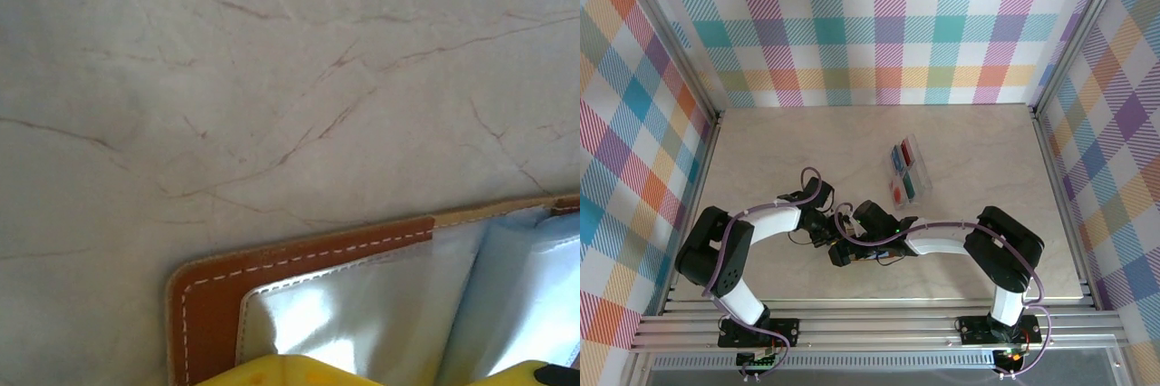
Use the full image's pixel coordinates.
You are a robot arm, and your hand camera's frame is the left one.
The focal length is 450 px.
The move that takes the tool tip to the card holder at <207, 311>, in its own frame, is 13 millimetres to the left, 23 millimetres up and 6 millimetres back.
